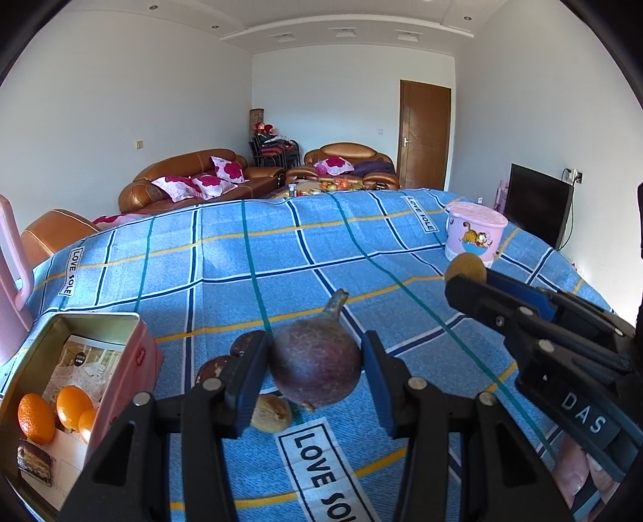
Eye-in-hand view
> Does the pink tin @ <133, 361> lie farther from the camera than point <510, 262>? Answer yes or no.
No.
> Does the purple fruit @ <316, 363> lie farther from the camera than the blue checked counter @ <281, 257>? Answer yes or no.
No.
> Does point <292, 176> lie farther from the camera than point <428, 199>? Answer yes or no.
Yes.
> Does point <350, 140> lie farther from the camera than point <370, 180>? Answer yes or no.
Yes.
> Does point <307, 396> lie farther from the camera than point <203, 115>? Answer yes or no.
No.
> Give the 3D distance separating the blue checked counter @ <281, 257> and the purple fruit @ <316, 363>. Use inches.
9
